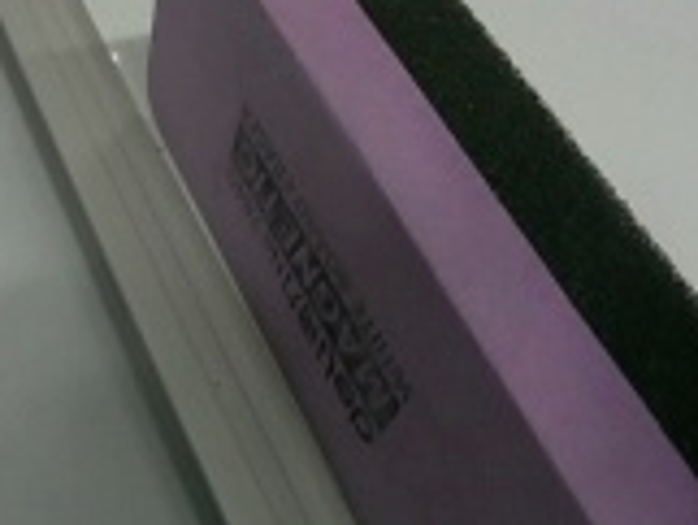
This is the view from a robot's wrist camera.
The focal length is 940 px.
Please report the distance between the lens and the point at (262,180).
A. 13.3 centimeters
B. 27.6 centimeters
A. 13.3 centimeters

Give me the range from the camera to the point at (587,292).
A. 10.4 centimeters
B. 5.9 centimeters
A. 10.4 centimeters

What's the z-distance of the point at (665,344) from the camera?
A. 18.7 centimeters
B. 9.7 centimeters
B. 9.7 centimeters

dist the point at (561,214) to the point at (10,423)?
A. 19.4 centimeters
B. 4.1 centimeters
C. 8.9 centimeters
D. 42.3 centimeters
C. 8.9 centimeters

